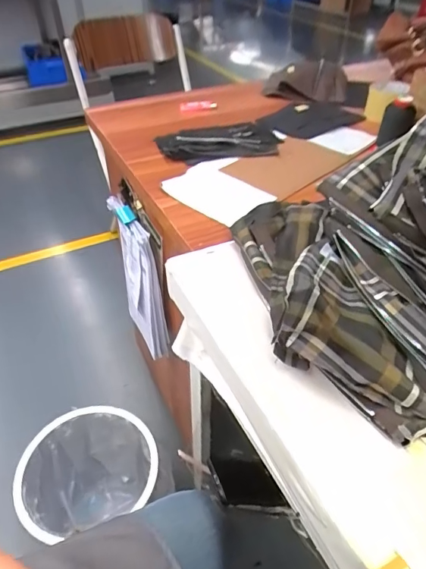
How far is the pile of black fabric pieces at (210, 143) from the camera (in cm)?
82.0
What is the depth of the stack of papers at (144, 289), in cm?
92.8
